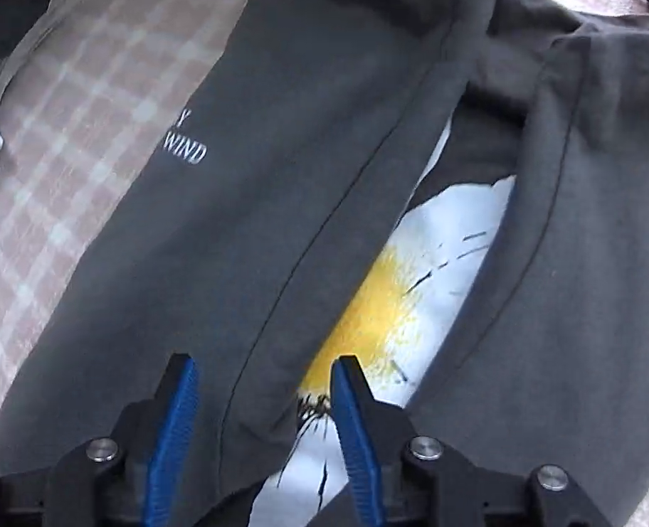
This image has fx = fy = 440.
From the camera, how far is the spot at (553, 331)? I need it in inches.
5.1 in

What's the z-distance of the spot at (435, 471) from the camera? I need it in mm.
70 mm

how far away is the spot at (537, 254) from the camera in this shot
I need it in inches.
5.4 in

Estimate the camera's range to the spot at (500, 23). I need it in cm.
15.8 cm

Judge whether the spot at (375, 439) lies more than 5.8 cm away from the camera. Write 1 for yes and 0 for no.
1

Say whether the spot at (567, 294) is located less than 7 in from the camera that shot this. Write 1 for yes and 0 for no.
1

